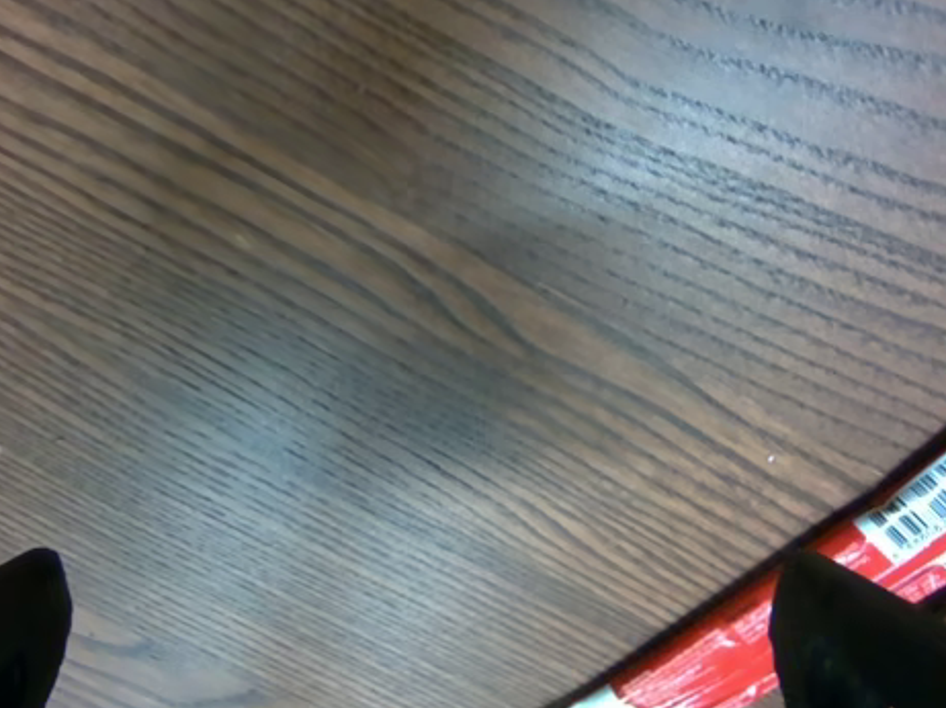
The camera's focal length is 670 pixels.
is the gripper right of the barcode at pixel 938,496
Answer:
No
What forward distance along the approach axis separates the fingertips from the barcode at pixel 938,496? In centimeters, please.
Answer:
7 centimeters
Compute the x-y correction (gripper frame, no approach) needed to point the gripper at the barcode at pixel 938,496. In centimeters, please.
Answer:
Right: 14 centimeters, down: 4 centimeters
